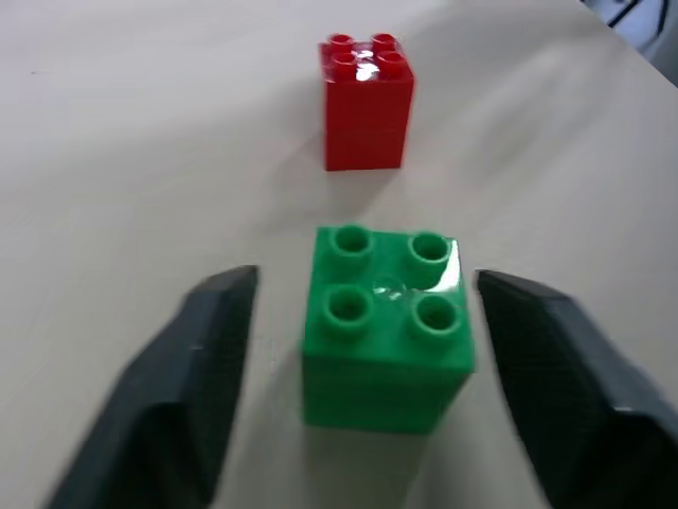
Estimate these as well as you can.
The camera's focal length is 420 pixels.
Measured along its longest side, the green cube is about 47 mm.
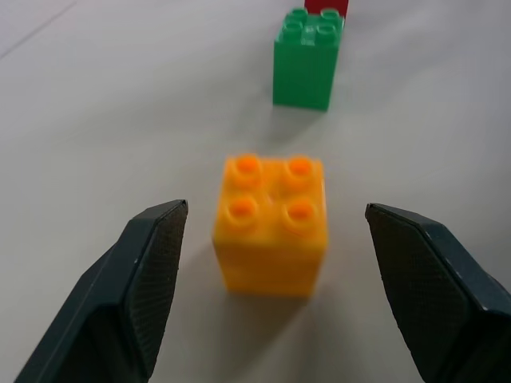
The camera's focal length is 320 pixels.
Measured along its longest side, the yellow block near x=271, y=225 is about 45 mm.
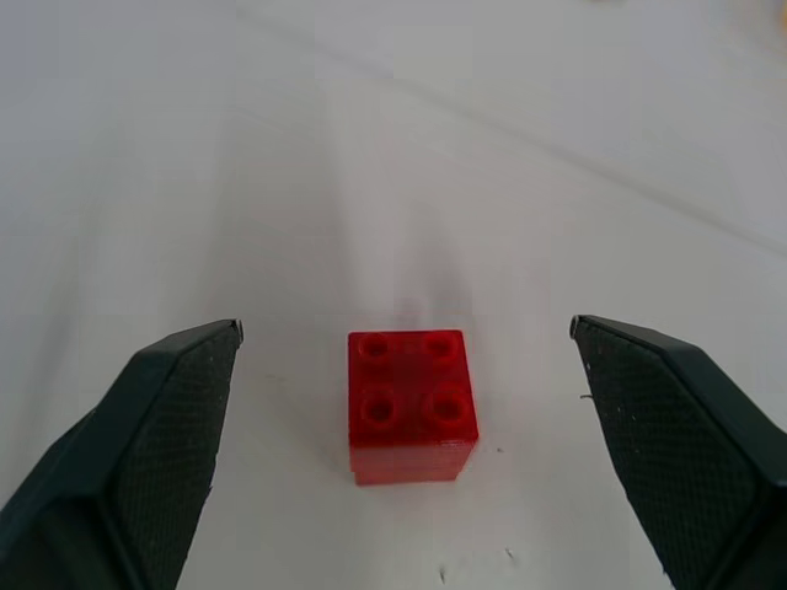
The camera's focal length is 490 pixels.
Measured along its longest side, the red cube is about 43 mm.
